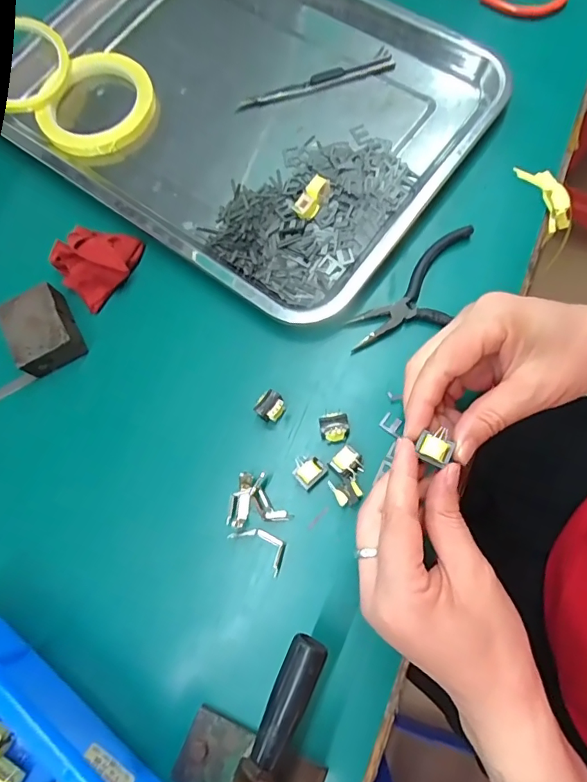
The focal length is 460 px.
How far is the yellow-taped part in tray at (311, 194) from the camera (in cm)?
35.6
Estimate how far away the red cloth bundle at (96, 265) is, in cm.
35.3
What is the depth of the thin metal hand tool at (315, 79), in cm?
40.7
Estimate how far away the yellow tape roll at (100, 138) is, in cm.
41.3
